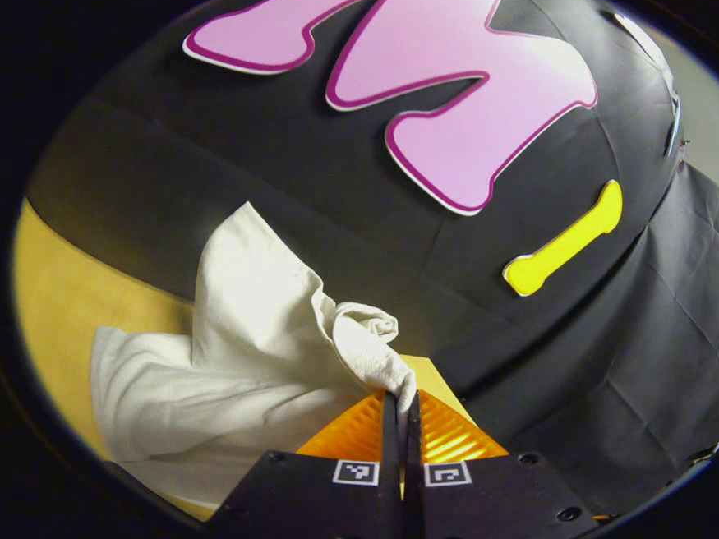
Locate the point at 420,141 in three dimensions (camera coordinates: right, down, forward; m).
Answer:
(0.048, -0.126, 0.198)

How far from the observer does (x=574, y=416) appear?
49.1 cm

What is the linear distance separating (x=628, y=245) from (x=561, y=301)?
0.25 meters

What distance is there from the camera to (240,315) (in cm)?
17.9

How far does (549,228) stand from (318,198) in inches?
12.63

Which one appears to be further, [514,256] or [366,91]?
[514,256]

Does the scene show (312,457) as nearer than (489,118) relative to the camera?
Yes

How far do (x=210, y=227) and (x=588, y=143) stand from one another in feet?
1.51

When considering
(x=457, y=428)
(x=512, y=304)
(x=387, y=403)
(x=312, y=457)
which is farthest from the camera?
(x=512, y=304)

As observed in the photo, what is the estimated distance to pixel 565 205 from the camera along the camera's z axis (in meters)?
0.28

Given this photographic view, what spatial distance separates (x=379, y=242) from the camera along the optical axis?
0.28 meters

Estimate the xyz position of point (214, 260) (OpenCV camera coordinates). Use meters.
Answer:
(-0.115, -0.008, 0.185)

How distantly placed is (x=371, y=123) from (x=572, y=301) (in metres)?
0.65

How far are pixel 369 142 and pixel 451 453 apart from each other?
0.23 m

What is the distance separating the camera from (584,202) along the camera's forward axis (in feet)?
0.91

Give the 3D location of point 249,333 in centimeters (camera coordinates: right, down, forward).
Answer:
(-8.3, 5.2, 17.8)

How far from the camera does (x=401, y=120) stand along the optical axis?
0.18 m

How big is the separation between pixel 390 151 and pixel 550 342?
2.211 feet

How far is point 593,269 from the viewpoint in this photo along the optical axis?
41.4 centimetres

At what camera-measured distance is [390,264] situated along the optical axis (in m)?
0.31

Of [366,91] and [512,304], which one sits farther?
[512,304]

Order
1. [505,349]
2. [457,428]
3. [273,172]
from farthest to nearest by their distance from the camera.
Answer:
[505,349]
[273,172]
[457,428]

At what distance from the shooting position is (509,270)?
14.19 inches
